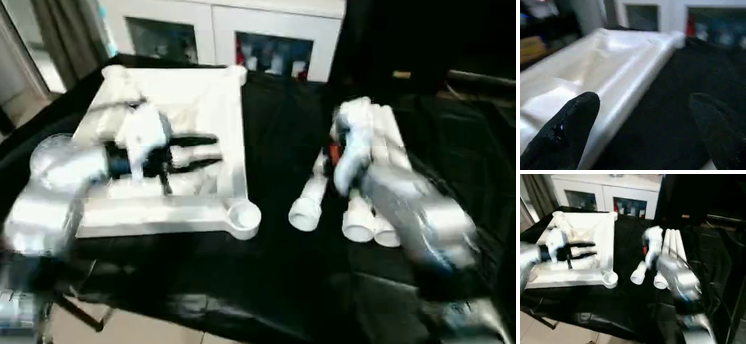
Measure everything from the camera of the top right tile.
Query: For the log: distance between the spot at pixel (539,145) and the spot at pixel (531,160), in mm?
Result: 6 mm
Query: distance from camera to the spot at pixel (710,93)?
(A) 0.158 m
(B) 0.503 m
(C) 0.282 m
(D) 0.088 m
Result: C
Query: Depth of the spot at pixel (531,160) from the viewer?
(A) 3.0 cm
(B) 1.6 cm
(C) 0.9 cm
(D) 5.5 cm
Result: D
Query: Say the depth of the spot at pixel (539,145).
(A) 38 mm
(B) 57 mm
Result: B
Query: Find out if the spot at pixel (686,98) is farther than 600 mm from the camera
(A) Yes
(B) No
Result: B
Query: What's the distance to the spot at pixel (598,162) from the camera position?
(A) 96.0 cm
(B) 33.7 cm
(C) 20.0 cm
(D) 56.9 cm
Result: C
